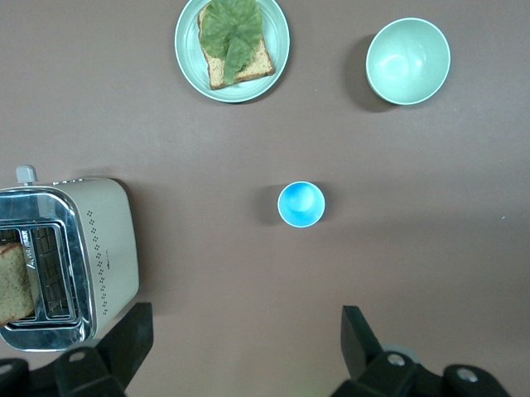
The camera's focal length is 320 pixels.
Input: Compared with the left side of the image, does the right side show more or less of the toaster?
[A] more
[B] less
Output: [B]
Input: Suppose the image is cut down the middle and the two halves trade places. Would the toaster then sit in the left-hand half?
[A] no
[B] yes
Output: [A]
